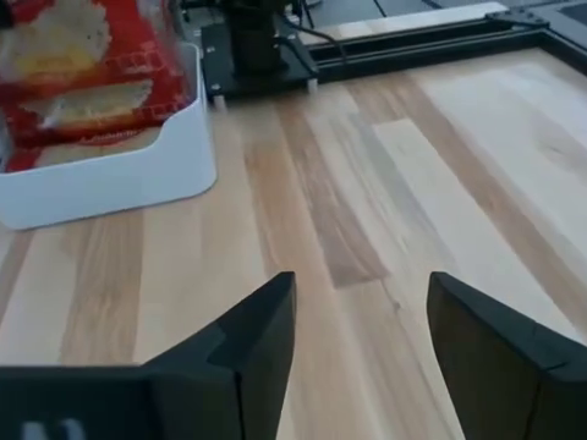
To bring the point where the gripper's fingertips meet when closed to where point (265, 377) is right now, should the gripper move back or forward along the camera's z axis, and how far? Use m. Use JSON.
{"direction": "back", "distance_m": 0.033}

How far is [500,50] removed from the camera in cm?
49.1

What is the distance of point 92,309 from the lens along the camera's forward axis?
11.02 inches

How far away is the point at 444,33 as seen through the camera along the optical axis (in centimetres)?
51.5

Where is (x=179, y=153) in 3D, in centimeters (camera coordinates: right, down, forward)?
(-9.0, -5.3, 32.4)

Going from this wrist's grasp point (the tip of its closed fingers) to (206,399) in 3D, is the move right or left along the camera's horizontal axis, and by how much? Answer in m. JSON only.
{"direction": "left", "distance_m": 0.030}

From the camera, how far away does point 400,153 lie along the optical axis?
365 mm

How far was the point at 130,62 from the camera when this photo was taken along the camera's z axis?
0.35 meters

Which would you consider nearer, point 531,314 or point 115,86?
point 531,314

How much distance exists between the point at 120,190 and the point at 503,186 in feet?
1.04

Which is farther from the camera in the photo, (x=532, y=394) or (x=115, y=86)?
(x=115, y=86)

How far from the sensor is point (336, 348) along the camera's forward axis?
236 mm

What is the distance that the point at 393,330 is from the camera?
0.787 ft

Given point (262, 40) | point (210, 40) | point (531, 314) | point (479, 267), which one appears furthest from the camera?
point (210, 40)

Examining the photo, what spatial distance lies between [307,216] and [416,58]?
0.29m

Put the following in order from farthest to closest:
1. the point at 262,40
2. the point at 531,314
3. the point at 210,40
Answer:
the point at 210,40, the point at 262,40, the point at 531,314

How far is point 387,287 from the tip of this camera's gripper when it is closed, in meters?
0.16

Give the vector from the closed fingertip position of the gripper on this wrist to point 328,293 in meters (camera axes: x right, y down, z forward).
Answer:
(0.004, 0.031, 0.158)

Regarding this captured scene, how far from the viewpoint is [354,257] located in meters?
0.28

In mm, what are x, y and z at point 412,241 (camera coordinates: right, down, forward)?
(89, 16, 289)

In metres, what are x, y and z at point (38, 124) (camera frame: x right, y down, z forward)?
(-0.226, -0.085, 0.369)

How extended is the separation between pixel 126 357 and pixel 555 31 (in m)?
0.59

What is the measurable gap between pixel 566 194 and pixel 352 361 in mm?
227

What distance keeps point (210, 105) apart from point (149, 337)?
0.956 ft

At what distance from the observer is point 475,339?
7.5 centimetres

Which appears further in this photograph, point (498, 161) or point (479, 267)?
point (498, 161)

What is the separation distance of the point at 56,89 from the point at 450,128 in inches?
14.19
